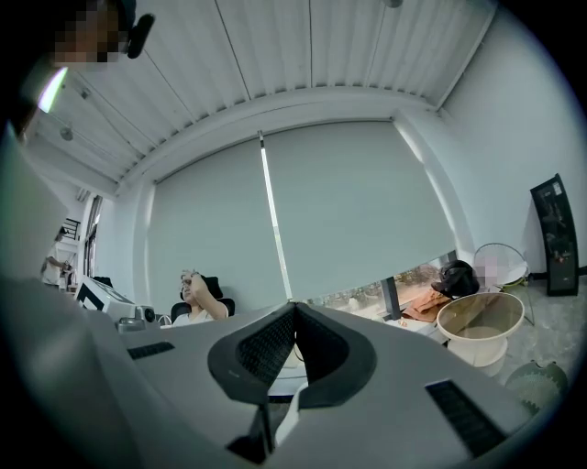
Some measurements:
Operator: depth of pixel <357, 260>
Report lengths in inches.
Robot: 40.9 inches
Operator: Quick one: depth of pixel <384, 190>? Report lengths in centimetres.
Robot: 114.5 centimetres
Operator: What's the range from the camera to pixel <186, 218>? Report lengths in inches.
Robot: 50.3 inches
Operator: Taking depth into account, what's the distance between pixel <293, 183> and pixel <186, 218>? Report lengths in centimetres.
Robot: 120.6 centimetres
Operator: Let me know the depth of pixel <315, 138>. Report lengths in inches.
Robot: 52.8 inches
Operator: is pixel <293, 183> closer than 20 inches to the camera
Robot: No
